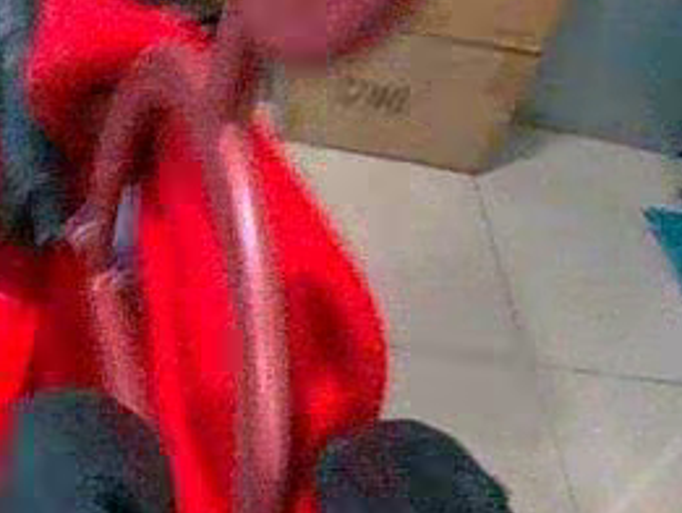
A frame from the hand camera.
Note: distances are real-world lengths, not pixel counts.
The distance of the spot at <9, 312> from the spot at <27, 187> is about 3.8cm.
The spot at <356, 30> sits 7.2cm from the camera.
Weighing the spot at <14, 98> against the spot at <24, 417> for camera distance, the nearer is the spot at <24, 417>.
